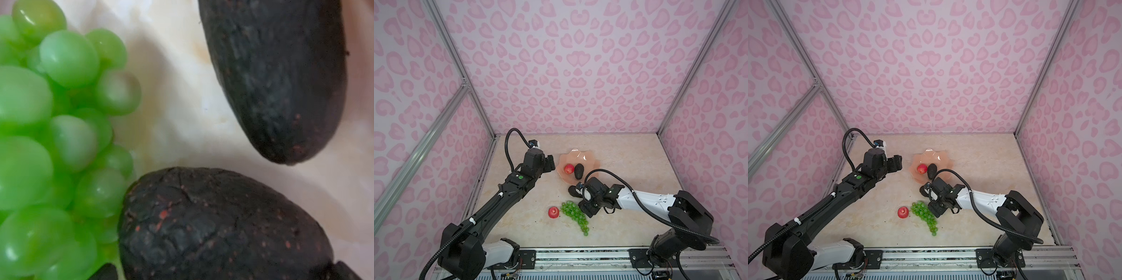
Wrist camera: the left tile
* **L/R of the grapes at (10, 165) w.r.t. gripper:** Left
